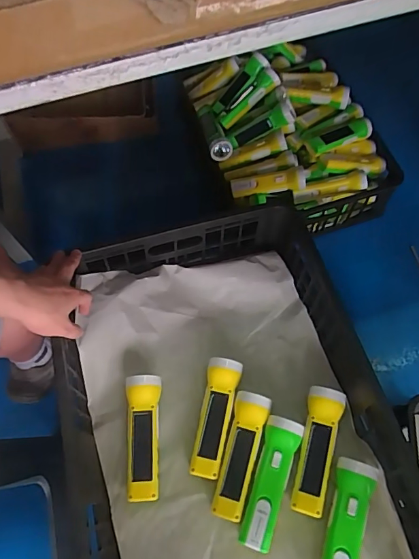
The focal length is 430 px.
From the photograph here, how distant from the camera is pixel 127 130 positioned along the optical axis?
1.187m

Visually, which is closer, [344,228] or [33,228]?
[344,228]

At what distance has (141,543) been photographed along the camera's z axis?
0.564m

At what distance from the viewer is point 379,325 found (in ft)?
3.100

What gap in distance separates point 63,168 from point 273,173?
639 mm

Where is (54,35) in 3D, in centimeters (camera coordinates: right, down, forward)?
(-10.2, -16.1, 28.2)

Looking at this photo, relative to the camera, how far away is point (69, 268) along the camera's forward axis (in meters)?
0.567

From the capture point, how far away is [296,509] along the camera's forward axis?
561 millimetres

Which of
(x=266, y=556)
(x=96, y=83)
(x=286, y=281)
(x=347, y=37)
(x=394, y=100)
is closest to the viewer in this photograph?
(x=96, y=83)

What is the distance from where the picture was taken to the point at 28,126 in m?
1.144

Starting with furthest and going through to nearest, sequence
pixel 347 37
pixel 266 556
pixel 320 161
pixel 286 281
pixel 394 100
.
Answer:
1. pixel 394 100
2. pixel 347 37
3. pixel 320 161
4. pixel 286 281
5. pixel 266 556

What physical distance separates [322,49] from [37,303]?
1040 mm

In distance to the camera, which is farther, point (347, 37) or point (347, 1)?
point (347, 37)

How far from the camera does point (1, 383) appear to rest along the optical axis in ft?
2.648

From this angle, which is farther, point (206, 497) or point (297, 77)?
point (297, 77)

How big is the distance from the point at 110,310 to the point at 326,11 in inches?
18.97

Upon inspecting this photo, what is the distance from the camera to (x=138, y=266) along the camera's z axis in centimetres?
70.2

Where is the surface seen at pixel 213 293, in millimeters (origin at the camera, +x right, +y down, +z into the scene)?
(8, 24, 724)

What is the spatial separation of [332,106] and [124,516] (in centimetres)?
98.7

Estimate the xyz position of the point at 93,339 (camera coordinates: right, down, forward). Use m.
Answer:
(-0.172, 0.088, 0.632)

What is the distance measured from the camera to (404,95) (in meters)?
1.279

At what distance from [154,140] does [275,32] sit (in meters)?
0.959

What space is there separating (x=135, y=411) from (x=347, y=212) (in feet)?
2.313
